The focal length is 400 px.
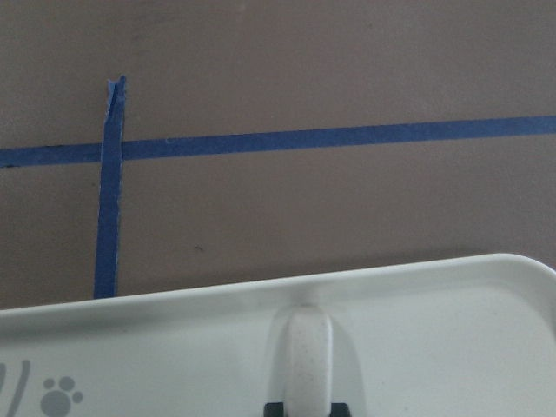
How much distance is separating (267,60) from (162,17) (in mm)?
63

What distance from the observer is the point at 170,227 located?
18.5cm

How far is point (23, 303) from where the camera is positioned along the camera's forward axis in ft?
0.567

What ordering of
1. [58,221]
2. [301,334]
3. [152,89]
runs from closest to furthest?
[301,334]
[58,221]
[152,89]

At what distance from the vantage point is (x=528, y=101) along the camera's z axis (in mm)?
209

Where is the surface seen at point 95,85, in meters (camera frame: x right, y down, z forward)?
(-0.093, -0.064, 0.206)

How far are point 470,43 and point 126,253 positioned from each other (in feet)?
0.683

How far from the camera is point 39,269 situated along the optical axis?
17.7 cm

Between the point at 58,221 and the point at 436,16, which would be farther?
the point at 436,16

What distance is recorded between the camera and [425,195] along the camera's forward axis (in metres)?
0.192

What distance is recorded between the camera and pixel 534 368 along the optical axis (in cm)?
16.8

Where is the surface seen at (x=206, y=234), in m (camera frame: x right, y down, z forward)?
(-0.033, 0.011, 0.184)

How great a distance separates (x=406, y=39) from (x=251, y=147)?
4.15 inches

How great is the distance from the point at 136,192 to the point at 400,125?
0.437ft

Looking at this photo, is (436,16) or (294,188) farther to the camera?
(436,16)

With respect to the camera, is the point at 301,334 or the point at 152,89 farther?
the point at 152,89

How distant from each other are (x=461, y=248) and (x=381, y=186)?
0.046m

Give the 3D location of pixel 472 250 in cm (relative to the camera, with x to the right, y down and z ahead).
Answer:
(8.9, 1.8, 18.5)

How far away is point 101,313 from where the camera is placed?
0.165m

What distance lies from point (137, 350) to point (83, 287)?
37 millimetres

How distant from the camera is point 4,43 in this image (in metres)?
0.212

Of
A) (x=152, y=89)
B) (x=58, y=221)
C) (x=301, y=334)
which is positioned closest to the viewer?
(x=301, y=334)

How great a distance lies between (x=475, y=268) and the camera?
175 millimetres
